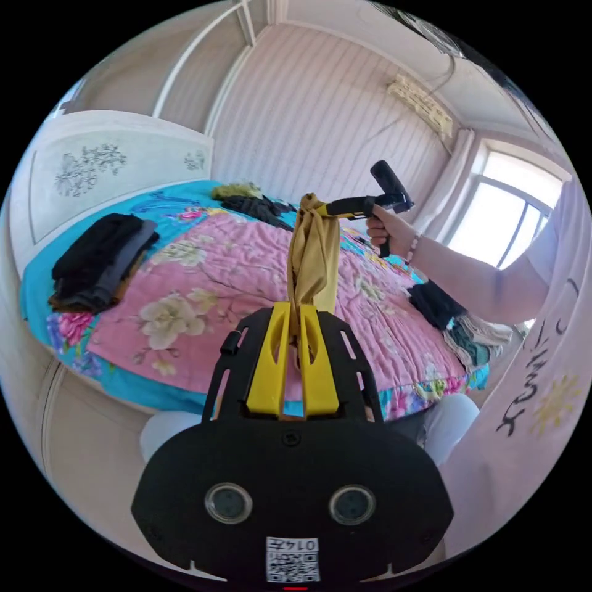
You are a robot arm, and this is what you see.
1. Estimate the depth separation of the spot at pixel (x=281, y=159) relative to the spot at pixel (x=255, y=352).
~161.6 cm
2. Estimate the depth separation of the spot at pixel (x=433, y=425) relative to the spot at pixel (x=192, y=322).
~5.7 cm
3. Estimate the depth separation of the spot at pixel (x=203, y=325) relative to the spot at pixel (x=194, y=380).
~6.6 cm
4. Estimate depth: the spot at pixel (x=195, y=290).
~37.9 cm
